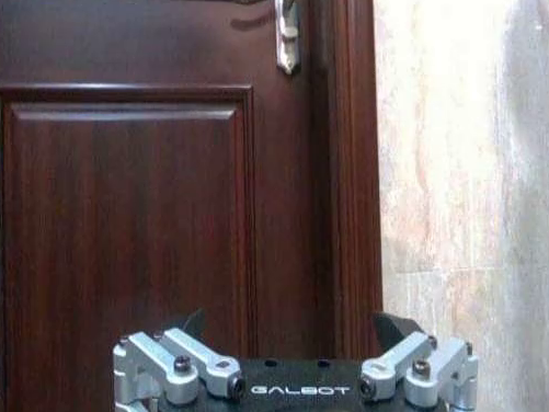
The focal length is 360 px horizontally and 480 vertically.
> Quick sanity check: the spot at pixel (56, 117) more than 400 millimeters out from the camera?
yes
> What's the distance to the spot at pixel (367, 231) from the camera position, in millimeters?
578 millimeters
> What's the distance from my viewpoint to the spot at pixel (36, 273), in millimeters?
615 millimeters
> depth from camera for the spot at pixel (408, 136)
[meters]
0.601 meters
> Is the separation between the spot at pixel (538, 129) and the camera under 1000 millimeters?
yes
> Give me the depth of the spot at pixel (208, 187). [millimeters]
658 millimeters
